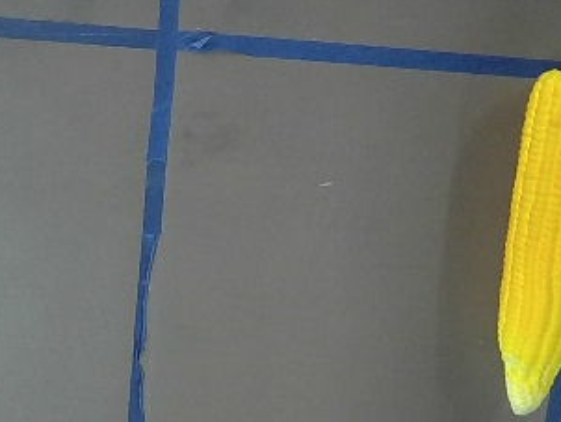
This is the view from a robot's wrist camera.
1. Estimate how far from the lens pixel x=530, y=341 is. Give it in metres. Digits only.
0.460
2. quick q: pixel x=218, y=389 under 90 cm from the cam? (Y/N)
Y
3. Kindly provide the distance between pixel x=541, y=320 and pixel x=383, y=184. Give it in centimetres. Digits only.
10.6
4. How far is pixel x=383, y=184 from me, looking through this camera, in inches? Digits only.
18.7
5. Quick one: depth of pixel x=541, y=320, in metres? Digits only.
0.455
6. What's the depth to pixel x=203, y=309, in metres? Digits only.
0.470
